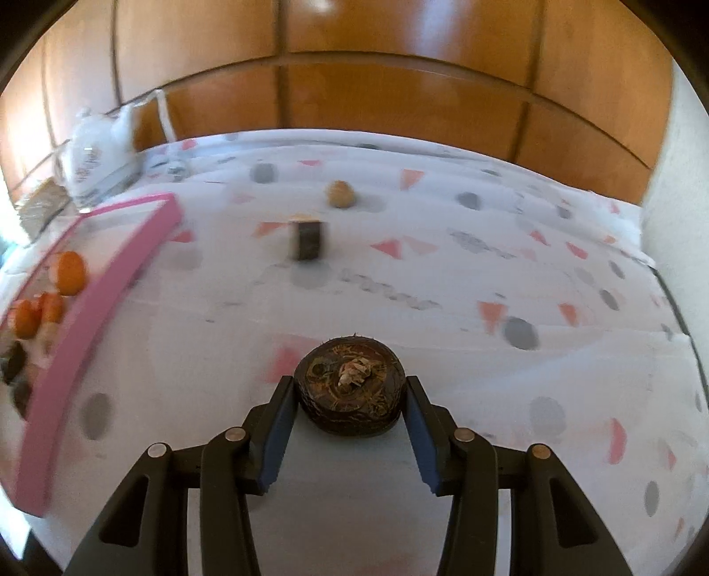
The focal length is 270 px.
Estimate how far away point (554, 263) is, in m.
0.216
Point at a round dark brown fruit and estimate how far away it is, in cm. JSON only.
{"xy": [350, 380], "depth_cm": 10.3}
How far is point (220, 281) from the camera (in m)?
0.176
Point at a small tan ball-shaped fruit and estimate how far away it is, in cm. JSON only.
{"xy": [340, 195], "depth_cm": 23.8}
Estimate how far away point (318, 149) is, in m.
0.327
